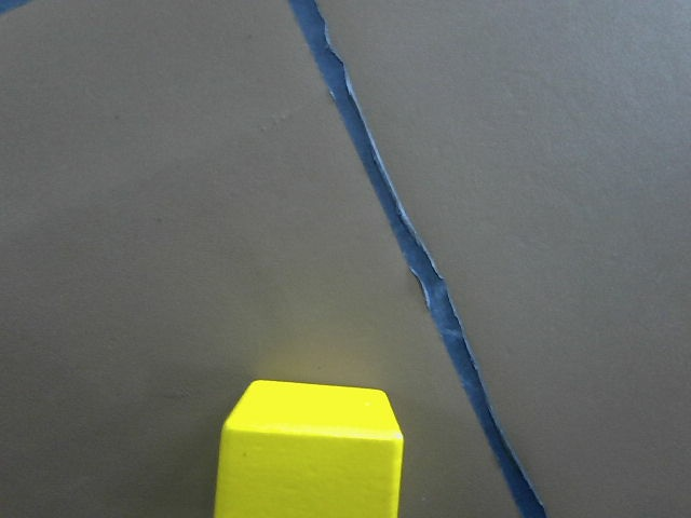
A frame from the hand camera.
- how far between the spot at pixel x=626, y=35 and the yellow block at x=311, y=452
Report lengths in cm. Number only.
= 19.1
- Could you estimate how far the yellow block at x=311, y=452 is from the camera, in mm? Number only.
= 136
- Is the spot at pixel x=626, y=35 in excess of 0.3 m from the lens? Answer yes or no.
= No
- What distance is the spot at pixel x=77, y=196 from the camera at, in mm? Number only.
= 183
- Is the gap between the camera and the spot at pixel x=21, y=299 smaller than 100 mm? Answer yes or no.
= No
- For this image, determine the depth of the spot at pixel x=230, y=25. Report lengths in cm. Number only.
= 18.6
